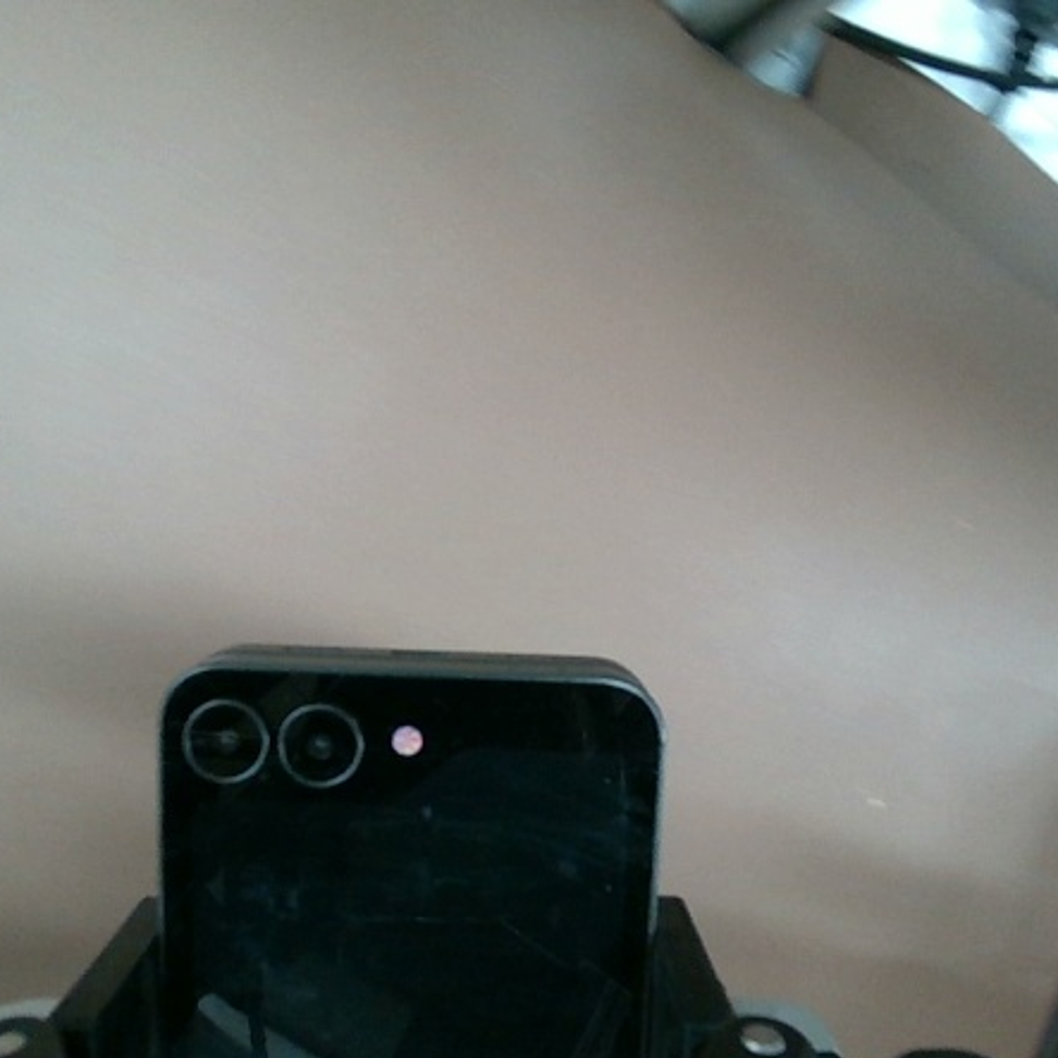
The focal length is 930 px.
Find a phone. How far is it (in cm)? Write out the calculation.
Pixel: (409, 841)
Opposite edges: (161, 896), (655, 896)
Size in pixels = 655 - 161 = 494 px
True size ≈ 7.4 cm
Depth = focal length · true size / size in pixels = 930 · 7.4 / 494 = 13.9 cm
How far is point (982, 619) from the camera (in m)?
0.435
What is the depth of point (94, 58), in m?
0.291
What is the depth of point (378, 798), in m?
0.136
